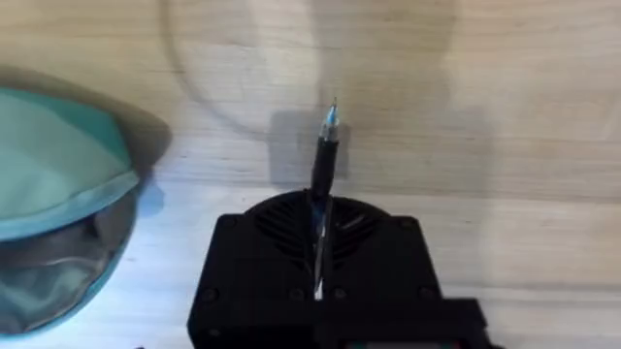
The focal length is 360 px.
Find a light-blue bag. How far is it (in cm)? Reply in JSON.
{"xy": [68, 174], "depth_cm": 16.0}
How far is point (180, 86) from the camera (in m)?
0.19
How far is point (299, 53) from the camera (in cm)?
18.2
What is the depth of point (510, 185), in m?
0.23
